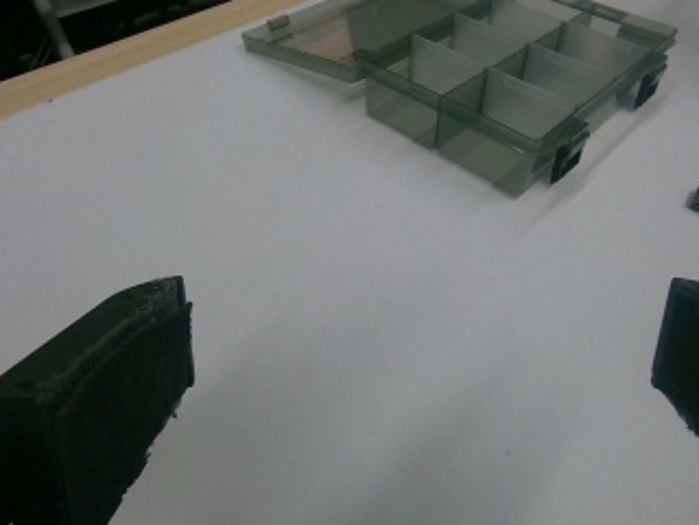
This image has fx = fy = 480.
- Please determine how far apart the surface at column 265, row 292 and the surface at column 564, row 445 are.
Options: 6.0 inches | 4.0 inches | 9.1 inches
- 6.0 inches
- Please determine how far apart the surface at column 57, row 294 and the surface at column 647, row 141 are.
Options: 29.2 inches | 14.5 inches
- 14.5 inches
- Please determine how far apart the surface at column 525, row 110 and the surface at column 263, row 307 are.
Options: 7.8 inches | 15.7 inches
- 7.8 inches
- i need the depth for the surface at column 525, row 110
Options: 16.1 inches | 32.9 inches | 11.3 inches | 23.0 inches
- 11.3 inches
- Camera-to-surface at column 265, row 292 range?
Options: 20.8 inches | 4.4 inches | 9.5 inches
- 9.5 inches
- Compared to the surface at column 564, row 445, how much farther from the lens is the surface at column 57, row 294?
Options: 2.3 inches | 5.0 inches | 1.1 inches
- 2.3 inches
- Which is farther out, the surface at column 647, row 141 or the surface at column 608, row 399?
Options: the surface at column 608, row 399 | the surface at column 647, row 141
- the surface at column 647, row 141
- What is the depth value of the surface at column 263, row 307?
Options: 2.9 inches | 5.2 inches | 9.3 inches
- 9.3 inches
